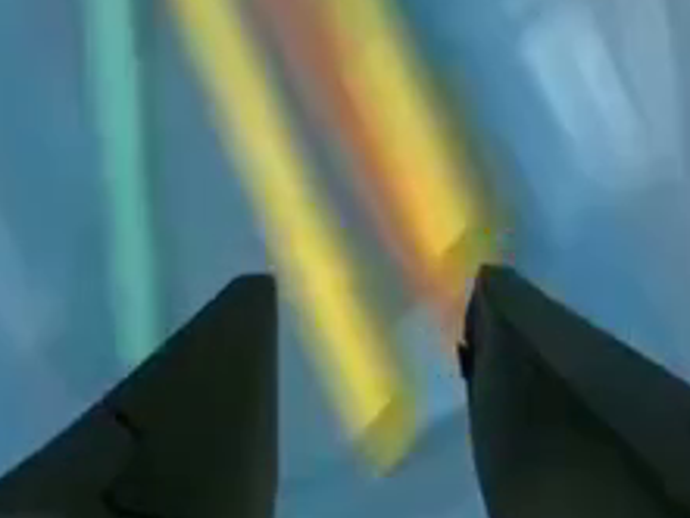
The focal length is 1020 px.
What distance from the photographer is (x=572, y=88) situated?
233mm

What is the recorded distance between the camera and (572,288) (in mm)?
237

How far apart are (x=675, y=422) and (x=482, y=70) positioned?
170mm

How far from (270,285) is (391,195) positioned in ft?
0.45

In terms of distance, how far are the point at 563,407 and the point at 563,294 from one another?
0.16m

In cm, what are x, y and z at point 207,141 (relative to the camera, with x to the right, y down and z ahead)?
(-3.4, -2.9, 24.5)

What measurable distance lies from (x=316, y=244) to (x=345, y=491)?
0.06 metres

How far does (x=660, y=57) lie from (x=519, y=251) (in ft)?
0.18

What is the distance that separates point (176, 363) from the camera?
0.267ft

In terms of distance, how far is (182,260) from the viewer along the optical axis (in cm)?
24.8

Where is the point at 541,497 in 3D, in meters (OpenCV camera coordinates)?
(0.016, 0.019, 0.085)

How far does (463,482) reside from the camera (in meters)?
0.24

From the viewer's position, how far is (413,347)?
0.24 metres

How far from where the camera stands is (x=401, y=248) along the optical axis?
238mm

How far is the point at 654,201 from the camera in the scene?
0.766 feet

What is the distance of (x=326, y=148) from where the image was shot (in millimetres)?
240

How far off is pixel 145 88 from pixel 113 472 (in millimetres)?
193

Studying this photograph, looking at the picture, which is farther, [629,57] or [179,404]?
[629,57]

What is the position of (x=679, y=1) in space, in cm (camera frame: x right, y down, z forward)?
(7.5, -5.8, 22.9)

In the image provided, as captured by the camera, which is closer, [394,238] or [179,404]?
[179,404]
